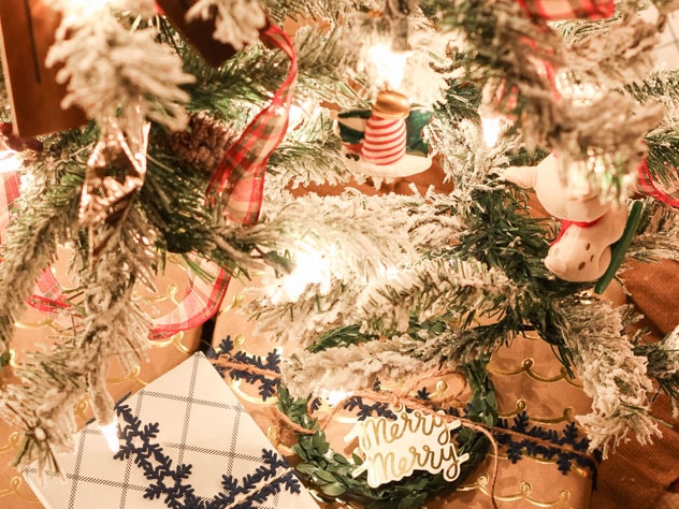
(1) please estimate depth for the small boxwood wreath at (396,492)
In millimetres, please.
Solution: Close to 853 mm.
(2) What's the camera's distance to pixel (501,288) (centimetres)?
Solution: Estimated at 73.4 cm.
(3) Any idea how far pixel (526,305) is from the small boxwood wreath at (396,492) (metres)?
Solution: Approximately 0.200 m.
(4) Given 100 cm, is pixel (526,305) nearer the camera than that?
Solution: Yep.
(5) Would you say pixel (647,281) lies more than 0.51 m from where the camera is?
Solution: Yep.
